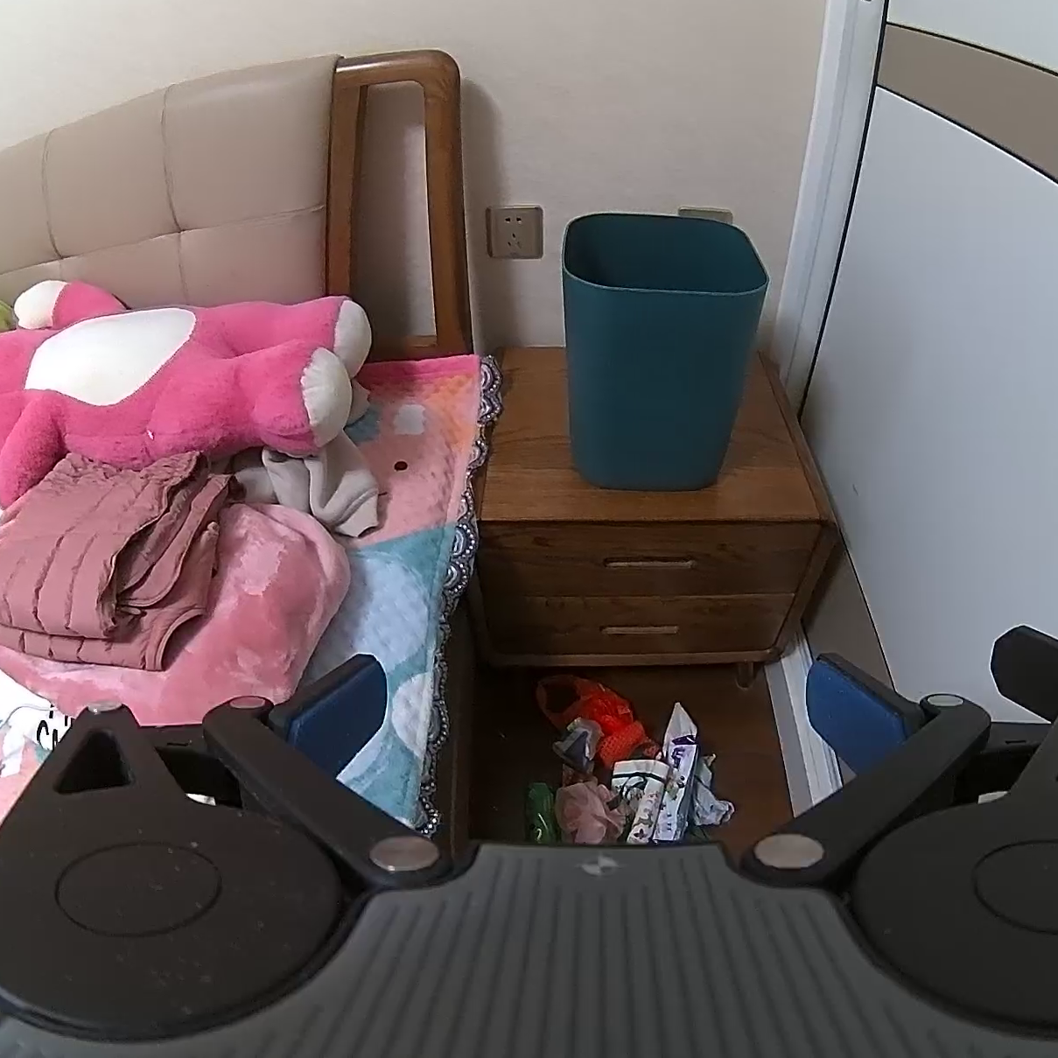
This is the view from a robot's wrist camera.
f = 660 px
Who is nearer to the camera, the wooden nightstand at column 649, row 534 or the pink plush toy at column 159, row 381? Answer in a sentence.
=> Between the wooden nightstand at column 649, row 534 and the pink plush toy at column 159, row 381, the one that comes first in depth is the pink plush toy.
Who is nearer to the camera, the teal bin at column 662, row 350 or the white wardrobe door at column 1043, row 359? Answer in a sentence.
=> Between the teal bin at column 662, row 350 and the white wardrobe door at column 1043, row 359, the one that comes first in depth is the white wardrobe door.
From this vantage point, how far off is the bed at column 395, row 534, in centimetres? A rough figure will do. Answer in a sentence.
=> The bed at column 395, row 534 has a depth from the camera of 76cm.
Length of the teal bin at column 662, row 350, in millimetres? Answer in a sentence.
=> Measured along its longest side, the teal bin at column 662, row 350 is about 362mm.
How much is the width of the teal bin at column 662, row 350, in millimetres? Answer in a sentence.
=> To fit around the teal bin at column 662, row 350, the fingers should spread 212mm.
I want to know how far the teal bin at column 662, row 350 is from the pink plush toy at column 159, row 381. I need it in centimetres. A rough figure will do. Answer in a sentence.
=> The vector from the teal bin at column 662, row 350 to the pink plush toy at column 159, row 381 has a length of 59cm.
